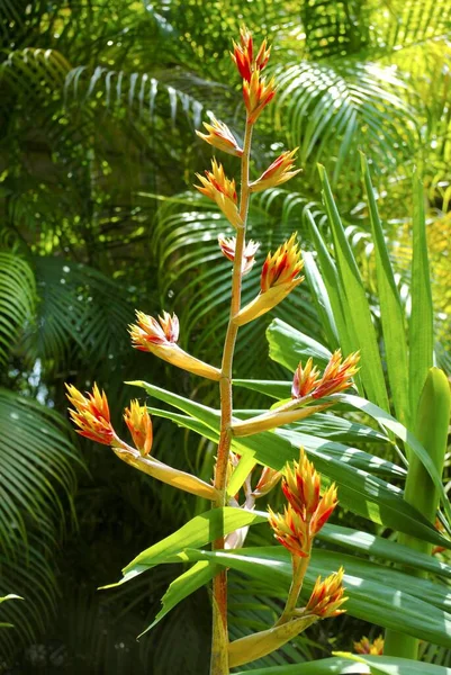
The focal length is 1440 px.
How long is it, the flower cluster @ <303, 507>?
0.11 m
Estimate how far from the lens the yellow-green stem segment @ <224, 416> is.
1.77 m
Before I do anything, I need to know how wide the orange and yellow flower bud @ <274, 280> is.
0.04 m
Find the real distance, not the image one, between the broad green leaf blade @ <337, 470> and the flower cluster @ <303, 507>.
0.38 m
